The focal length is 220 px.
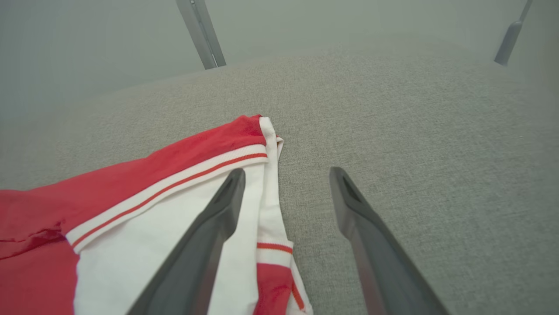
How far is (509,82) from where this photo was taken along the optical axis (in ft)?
0.75

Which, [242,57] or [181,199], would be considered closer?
[181,199]

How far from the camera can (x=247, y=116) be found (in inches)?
9.78

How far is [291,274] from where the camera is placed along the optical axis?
5.11 inches

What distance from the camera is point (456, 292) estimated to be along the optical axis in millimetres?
115

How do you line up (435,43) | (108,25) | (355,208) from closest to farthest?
(355,208)
(435,43)
(108,25)

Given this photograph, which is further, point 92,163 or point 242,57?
point 242,57

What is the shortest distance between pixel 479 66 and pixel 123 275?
1.396 feet

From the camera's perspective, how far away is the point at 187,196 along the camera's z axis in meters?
0.18

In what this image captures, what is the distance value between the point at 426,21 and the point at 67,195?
0.86 metres

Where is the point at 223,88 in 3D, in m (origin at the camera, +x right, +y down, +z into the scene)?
(-0.079, -0.098, 0.311)

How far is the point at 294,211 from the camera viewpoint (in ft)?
0.52

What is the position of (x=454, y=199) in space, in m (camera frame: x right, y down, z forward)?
(0.124, 0.030, 0.148)

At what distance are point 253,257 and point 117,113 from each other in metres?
0.33

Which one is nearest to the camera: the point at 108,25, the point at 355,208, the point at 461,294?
the point at 355,208

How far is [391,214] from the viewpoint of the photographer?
0.15 meters

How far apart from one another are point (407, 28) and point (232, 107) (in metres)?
0.64

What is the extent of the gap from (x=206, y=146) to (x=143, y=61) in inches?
25.36

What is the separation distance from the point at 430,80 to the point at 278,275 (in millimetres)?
270

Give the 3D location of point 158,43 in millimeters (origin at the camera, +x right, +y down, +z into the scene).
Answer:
(-360, -339, 634)

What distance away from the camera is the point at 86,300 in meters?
0.14

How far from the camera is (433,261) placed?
0.13 m

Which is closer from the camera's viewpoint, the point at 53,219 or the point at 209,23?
the point at 53,219
